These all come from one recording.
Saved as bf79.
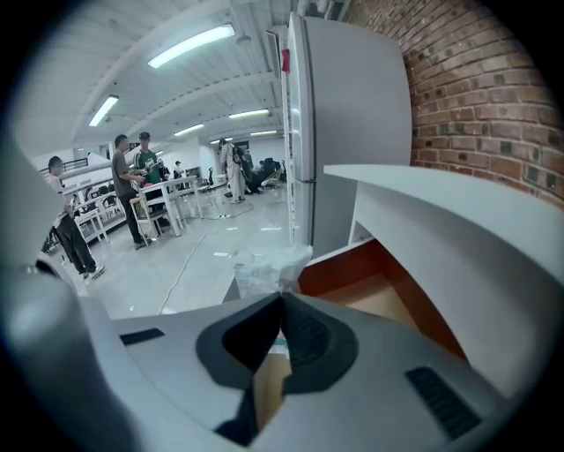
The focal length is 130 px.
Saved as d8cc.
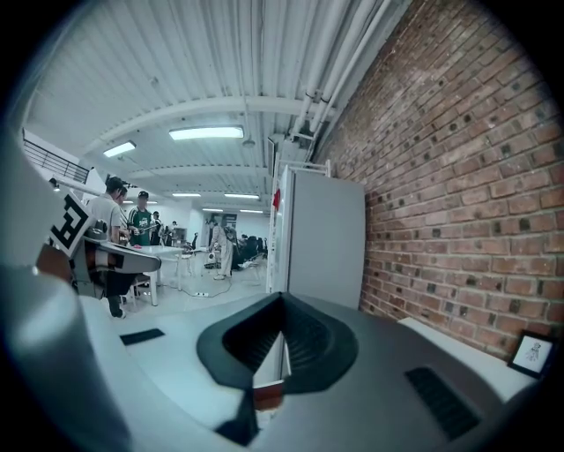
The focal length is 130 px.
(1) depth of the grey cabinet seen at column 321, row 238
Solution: 72.4 cm.
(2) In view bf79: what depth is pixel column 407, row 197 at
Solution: 10.2 cm.
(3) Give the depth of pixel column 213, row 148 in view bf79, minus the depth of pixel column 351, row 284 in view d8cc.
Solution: 315.8 cm.
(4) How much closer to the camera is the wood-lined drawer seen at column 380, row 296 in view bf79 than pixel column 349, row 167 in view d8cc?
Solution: 89.2 cm.
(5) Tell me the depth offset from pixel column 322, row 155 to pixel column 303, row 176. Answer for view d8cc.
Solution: -103.2 cm.
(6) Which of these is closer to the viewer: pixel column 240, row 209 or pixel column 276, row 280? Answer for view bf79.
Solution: Pixel column 276, row 280.
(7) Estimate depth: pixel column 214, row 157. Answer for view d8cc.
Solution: 274.1 cm.
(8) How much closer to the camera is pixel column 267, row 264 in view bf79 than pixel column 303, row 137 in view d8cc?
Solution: 153.0 cm.
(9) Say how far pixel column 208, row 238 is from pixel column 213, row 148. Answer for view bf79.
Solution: 403.5 cm.
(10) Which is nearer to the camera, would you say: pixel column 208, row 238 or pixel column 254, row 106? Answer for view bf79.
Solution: Pixel column 208, row 238.
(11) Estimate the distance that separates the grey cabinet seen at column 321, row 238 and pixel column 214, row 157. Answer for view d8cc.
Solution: 325.5 cm.
